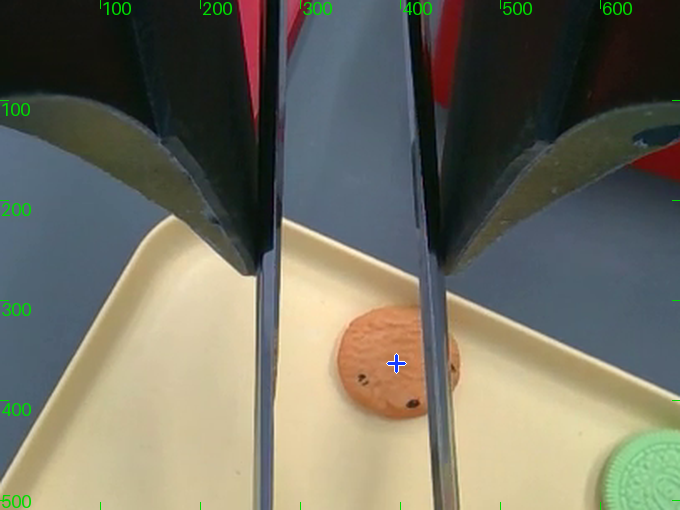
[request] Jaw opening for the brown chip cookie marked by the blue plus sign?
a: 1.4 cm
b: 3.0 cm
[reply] b
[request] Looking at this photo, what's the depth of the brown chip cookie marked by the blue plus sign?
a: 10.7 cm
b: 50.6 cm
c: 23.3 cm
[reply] c
